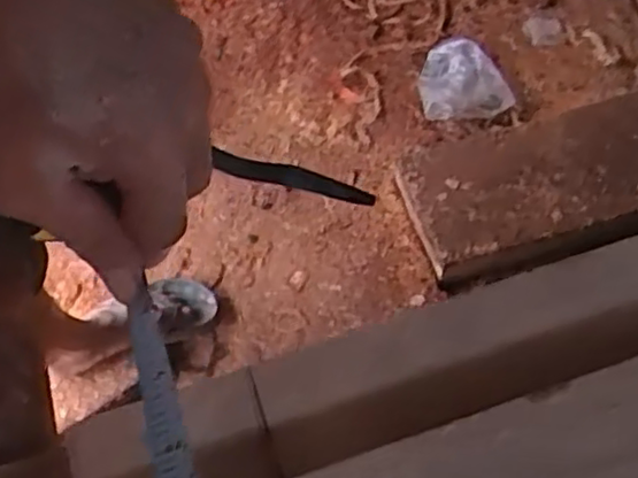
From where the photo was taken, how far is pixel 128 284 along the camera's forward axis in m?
0.273

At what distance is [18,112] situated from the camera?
0.721 feet

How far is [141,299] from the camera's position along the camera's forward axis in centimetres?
27.6

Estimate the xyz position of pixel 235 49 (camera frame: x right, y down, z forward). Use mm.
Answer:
(-163, -367, 1483)

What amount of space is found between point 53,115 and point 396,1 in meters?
1.409

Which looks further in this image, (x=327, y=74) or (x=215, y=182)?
(x=327, y=74)

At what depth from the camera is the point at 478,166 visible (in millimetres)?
1284

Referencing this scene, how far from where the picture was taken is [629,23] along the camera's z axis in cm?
152.1

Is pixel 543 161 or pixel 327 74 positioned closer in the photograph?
pixel 543 161

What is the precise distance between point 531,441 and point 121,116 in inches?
6.52

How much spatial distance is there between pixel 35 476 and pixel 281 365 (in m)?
0.124

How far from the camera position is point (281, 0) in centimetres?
155.1

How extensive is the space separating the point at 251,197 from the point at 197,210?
0.098m

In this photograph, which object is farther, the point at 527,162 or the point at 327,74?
the point at 327,74

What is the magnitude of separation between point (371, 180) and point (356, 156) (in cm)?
5.1

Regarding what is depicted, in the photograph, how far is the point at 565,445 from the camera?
250 millimetres

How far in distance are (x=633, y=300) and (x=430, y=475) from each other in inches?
4.11

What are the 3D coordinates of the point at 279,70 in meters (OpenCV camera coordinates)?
(-0.076, -0.326, 1.485)

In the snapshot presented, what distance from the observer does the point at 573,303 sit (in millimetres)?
287

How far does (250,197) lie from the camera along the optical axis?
1.315m

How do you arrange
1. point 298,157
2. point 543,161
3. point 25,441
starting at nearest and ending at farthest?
point 25,441 → point 543,161 → point 298,157

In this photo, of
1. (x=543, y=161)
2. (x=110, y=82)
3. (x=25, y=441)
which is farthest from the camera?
(x=543, y=161)

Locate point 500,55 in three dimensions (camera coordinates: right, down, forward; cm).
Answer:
(35.2, -35.6, 150.3)
